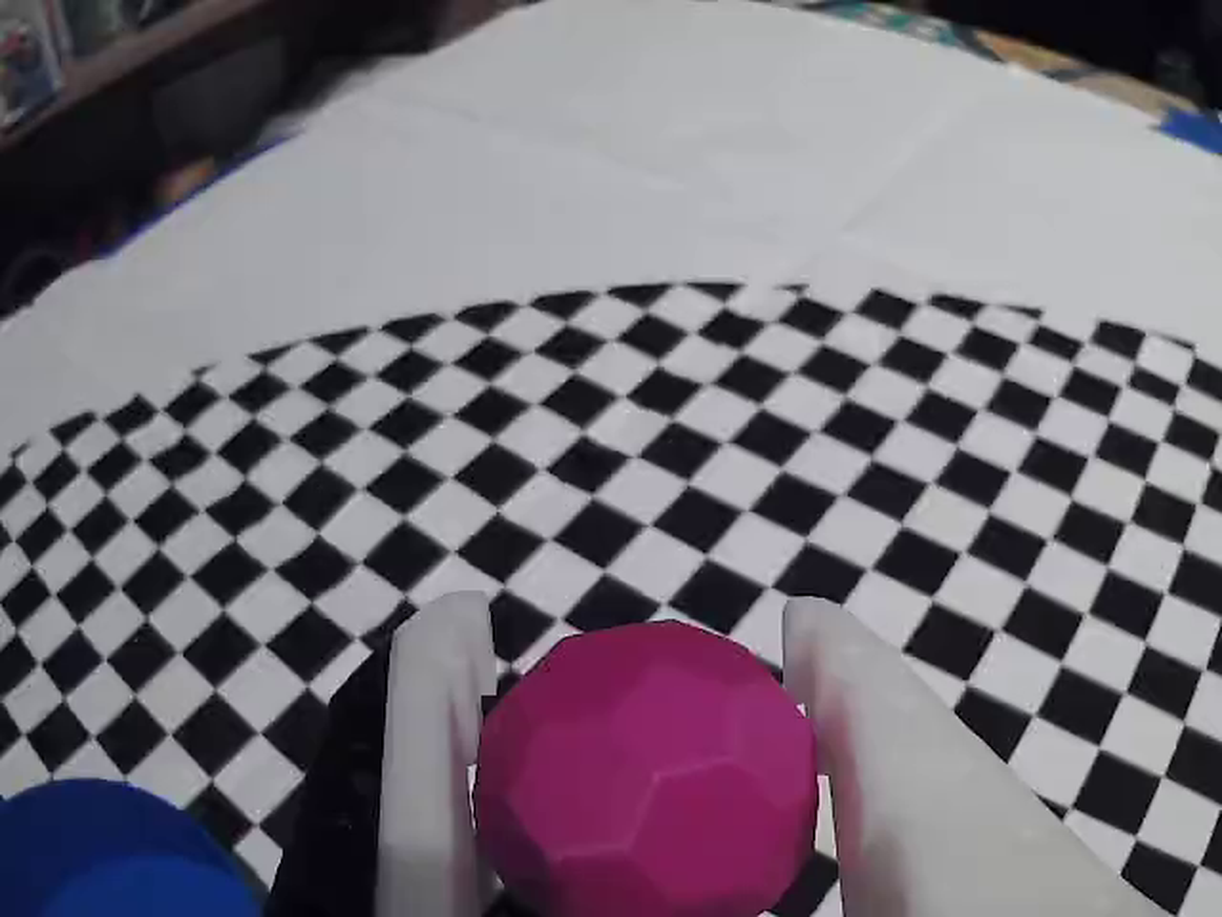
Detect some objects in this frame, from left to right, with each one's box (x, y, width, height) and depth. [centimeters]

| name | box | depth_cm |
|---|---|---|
| black and white checkerboard | [0, 283, 1222, 630] | 30.2 |
| blue round object | [0, 779, 256, 138] | 20.1 |

